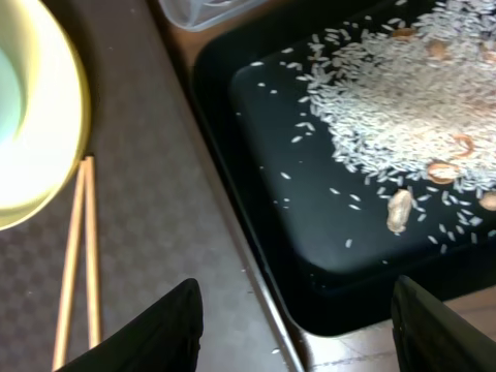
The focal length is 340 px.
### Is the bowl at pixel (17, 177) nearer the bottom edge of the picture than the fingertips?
No.

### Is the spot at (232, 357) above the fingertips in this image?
No.

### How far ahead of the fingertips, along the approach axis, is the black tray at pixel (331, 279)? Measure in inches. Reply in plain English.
The gripper's remaining advance to be level with the black tray at pixel (331, 279) is 4.5 inches.

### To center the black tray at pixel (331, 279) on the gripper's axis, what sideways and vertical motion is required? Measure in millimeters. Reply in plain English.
The sideways and vertical offset from the gripper's axis to the black tray at pixel (331, 279) is 28 millimeters right and 86 millimeters down.

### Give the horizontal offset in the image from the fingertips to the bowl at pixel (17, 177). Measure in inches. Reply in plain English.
Lining my fingers up with the bowl at pixel (17, 177) takes a sideways move of 8.2 inches left.

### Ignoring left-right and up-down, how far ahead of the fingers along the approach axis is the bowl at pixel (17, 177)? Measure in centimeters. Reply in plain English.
The axial distance from the jaws to the bowl at pixel (17, 177) is 15.9 centimeters.

